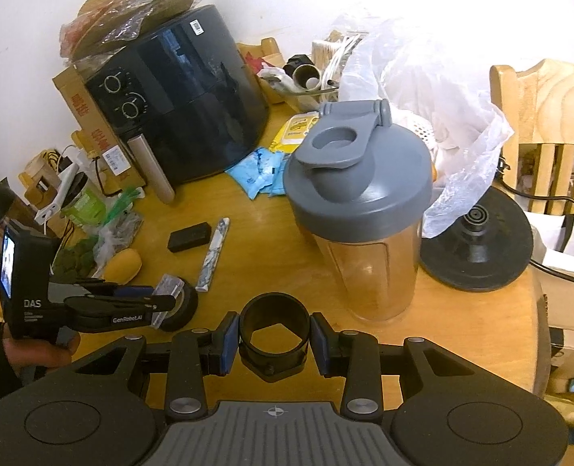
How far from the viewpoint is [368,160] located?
13.8 cm

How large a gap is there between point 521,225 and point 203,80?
0.483 metres

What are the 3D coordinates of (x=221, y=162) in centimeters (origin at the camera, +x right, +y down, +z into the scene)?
(-11.5, -12.6, 51.7)

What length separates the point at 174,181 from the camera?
542 mm

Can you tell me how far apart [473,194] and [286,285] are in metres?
0.222

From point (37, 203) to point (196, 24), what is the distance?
1.461ft

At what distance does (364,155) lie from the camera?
126mm

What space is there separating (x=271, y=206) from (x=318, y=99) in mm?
189

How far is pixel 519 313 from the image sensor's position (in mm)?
227

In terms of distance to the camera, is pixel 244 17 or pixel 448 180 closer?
pixel 448 180

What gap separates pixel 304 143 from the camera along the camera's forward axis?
0.471 feet

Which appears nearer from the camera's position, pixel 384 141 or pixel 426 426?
pixel 426 426

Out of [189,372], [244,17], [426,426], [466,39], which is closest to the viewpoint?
[426,426]

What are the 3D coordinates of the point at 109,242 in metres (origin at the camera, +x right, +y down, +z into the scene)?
(-0.328, 0.015, 0.491)

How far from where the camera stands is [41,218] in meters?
0.460

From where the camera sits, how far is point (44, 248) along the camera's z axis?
17.3cm

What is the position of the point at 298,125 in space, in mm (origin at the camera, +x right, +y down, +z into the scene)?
(20, -178, 477)

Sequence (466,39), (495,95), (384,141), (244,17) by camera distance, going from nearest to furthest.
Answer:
(384,141) → (495,95) → (466,39) → (244,17)

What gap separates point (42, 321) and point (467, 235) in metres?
0.402

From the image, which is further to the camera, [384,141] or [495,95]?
[495,95]

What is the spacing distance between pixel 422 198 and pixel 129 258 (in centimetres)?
42.0

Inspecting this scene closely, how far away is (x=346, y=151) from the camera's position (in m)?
0.128

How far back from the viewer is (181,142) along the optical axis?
47.5 cm
